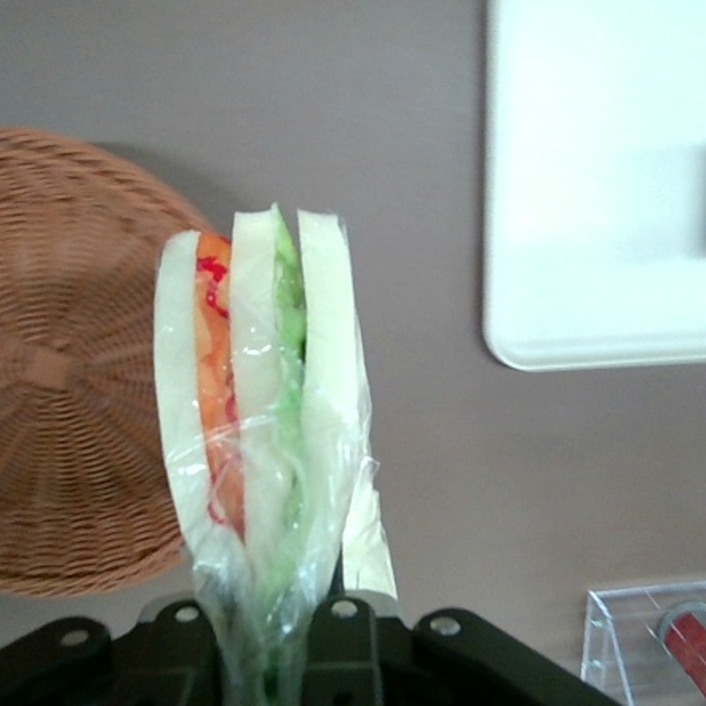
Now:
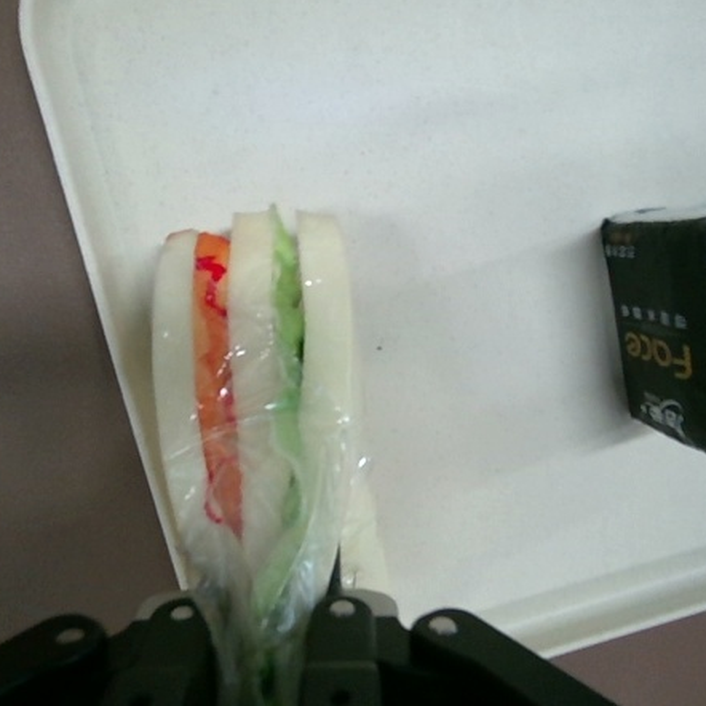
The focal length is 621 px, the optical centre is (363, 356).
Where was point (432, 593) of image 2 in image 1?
[600, 322]
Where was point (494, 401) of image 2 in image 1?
[657, 224]
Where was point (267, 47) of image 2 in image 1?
[596, 18]
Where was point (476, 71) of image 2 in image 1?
[692, 47]
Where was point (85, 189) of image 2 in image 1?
[495, 73]
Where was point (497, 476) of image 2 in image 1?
[648, 266]
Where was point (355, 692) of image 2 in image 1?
on the gripper
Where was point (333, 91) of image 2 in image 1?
[620, 46]
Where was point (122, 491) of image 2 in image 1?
[469, 230]
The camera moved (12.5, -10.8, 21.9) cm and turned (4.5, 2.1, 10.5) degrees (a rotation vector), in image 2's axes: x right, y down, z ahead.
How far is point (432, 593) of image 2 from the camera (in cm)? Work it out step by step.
Same point in image 1: (600, 322)
Lens distortion: small
Corrected for the turn = (600, 322) rotated by (-4.5, -2.1, -10.5) degrees = (568, 331)
Shift in y = 331 - 593 = -262 px
Pixels from centre = 331 - 356 = -25 px
Depth = (focal length * move down - pixels from centre * move ahead) / shift = (621 * (-10.8) - (-25) * 21.9) / (-262) = (-6706.8 - (-547.5)) / (-262) = -6159.3 / (-262) = 23.5 cm
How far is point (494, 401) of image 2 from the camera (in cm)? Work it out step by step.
Same point in image 1: (657, 224)
Lens distortion: small
Corrected for the turn = (657, 224) rotated by (-4.5, -2.1, -10.5) degrees = (602, 228)
Shift in y = 228 - 401 = -173 px
Pixels from centre = 228 - 356 = -128 px
Depth = (focal length * move down - pixels from centre * move ahead) / shift = (621 * (-10.8) - (-128) * 21.9) / (-173) = (-6706.8 - (-2803.2)) / (-173) = -3903.6 / (-173) = 22.6 cm
